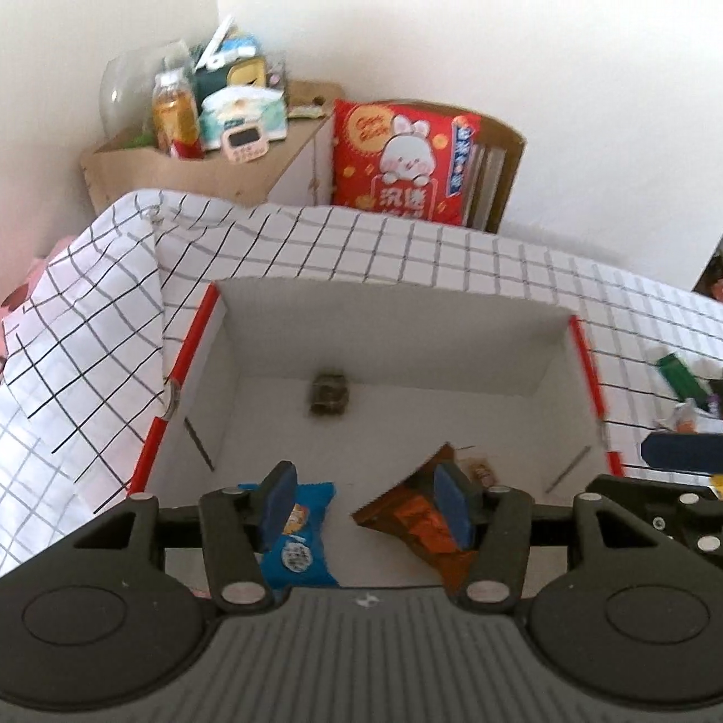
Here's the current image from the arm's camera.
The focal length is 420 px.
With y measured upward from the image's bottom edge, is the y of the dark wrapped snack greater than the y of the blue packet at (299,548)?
yes
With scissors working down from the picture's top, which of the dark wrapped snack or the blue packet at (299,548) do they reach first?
the dark wrapped snack
